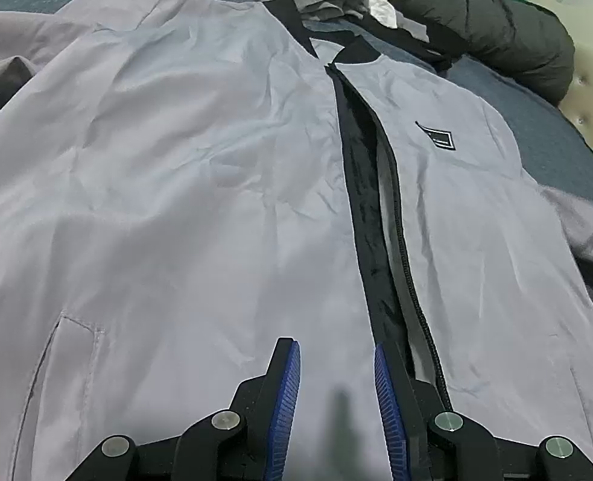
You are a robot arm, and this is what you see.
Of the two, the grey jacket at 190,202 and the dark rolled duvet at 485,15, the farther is the dark rolled duvet.
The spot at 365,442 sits 14.7 centimeters from the camera.
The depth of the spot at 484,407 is 16.8 centimeters.
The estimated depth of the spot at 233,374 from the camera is 14.5 centimeters.
